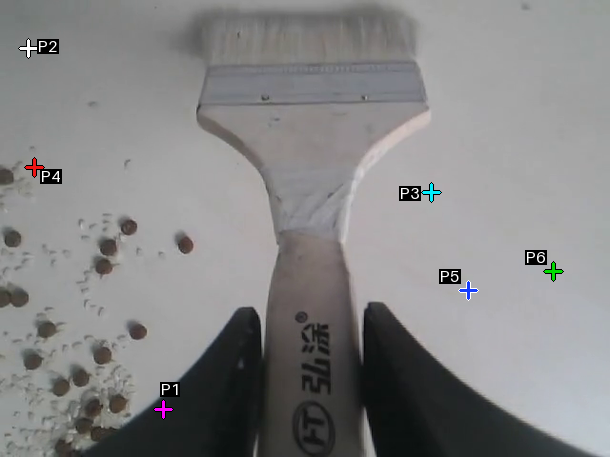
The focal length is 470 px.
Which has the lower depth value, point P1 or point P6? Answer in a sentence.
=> Point P1 is closer.
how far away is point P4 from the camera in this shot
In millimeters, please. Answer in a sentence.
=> I'd say 234 mm.
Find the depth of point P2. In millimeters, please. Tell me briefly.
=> 231 mm, roughly.
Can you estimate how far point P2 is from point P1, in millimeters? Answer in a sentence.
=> I'd say 222 mm.
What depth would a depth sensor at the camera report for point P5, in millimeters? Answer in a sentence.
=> Its depth is about 240 mm.
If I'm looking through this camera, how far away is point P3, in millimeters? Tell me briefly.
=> 238 mm.
